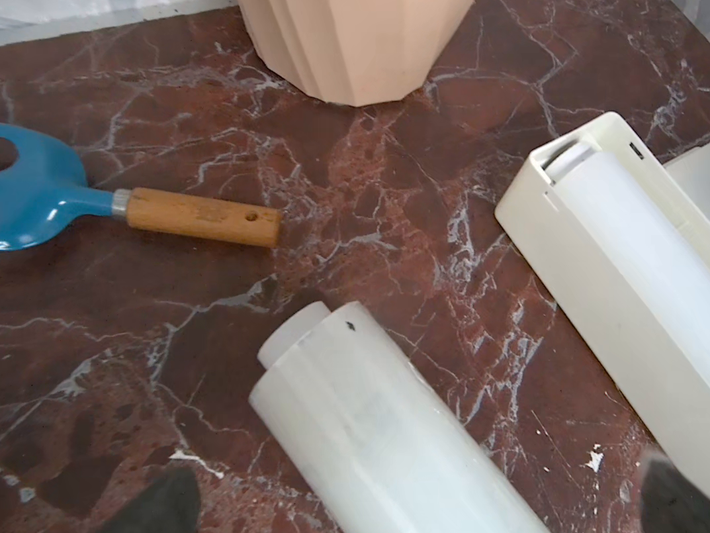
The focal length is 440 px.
Point <423, 500> is at a depth of 7.3 inches.
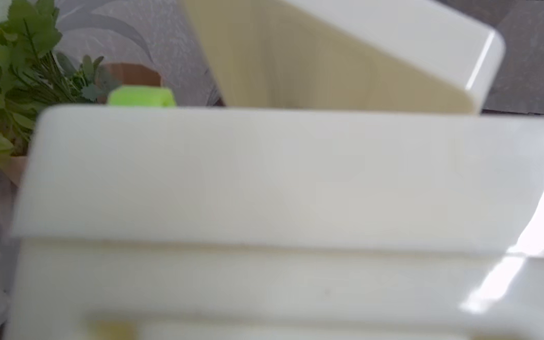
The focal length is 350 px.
Point <424, 173> is at a depth of 1.8 inches.
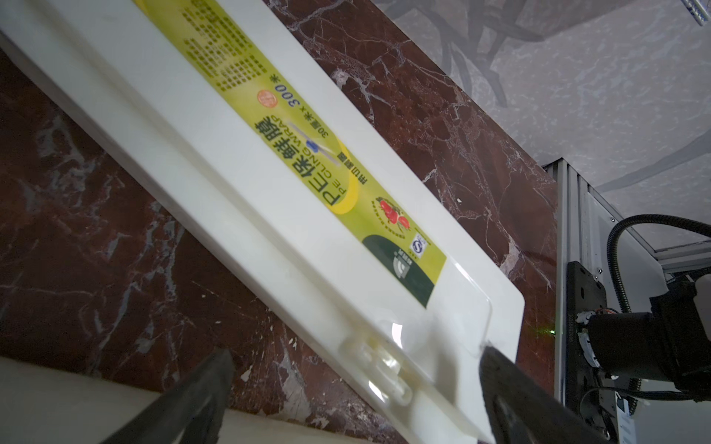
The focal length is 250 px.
Point <96, 209> is at a depth of 6.1 inches.
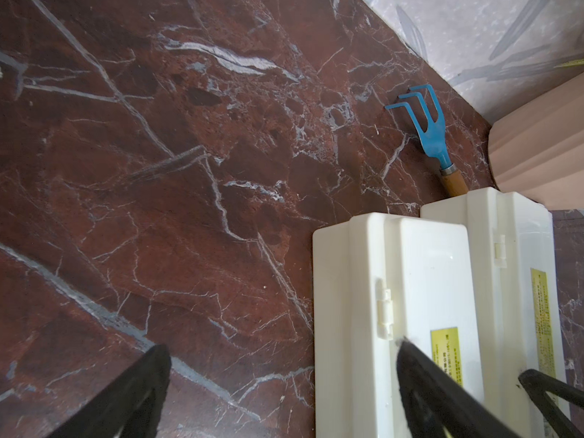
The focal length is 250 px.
Point <63, 16> is at a depth of 6.3 inches.
